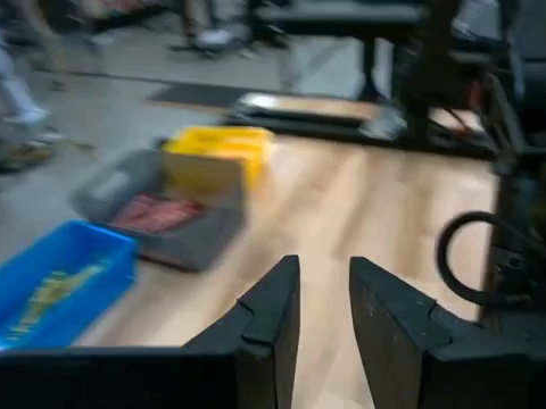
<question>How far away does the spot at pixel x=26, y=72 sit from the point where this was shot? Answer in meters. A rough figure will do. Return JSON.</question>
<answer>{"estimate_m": 4.22}</answer>
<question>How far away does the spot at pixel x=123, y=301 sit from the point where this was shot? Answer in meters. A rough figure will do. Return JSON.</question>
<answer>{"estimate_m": 0.43}</answer>
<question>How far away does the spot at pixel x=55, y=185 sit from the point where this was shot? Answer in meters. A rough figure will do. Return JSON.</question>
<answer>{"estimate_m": 2.32}</answer>
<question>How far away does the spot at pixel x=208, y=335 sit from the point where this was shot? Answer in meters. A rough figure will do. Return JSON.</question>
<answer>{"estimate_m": 0.06}</answer>
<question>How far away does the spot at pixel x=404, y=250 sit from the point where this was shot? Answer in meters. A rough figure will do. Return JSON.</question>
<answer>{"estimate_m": 0.44}</answer>
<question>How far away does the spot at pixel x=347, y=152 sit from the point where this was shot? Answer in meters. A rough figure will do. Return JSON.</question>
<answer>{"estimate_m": 0.63}</answer>
